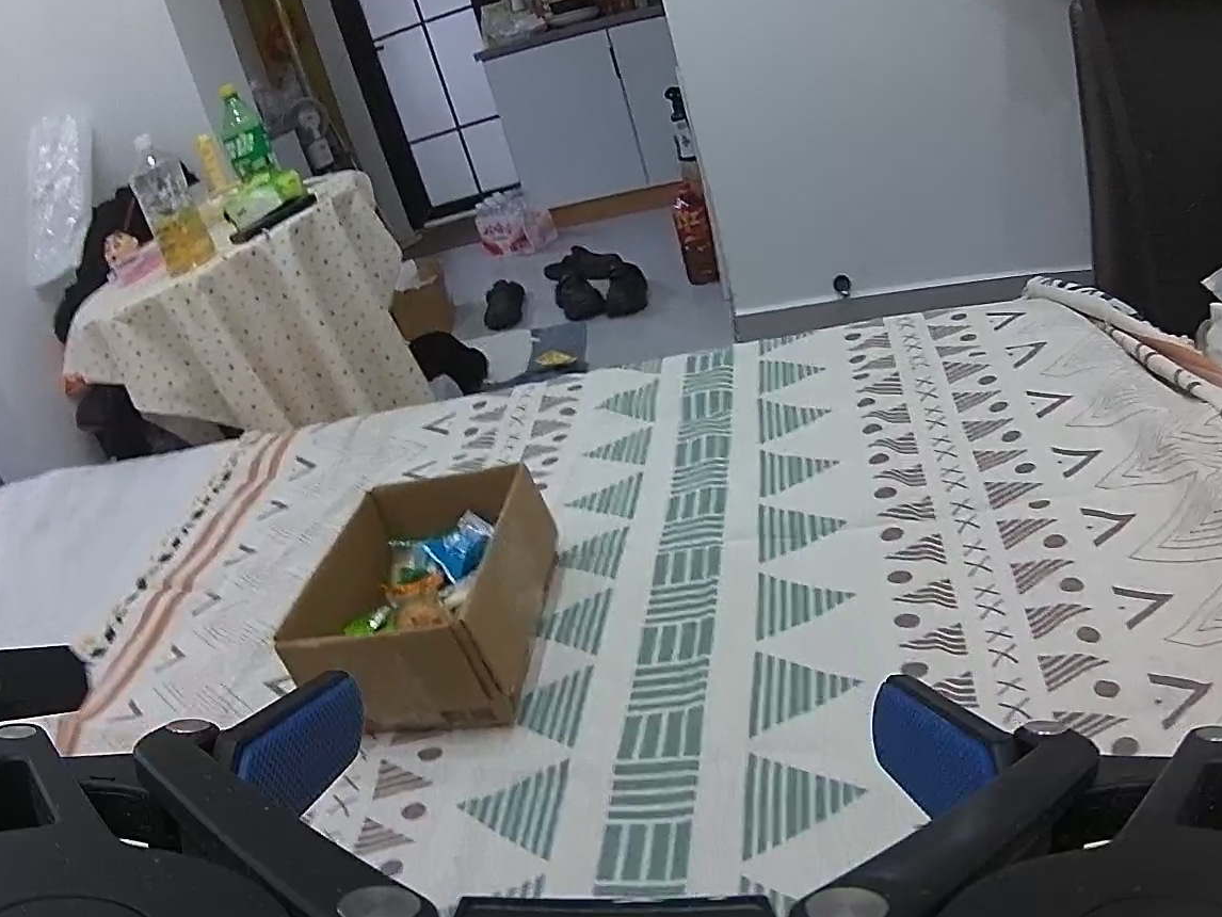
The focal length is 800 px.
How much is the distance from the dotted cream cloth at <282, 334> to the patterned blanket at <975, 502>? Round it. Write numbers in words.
Ninety-nine centimetres
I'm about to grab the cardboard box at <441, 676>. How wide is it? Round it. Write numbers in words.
Nineteen centimetres
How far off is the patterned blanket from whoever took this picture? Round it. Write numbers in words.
Fifty-eight centimetres
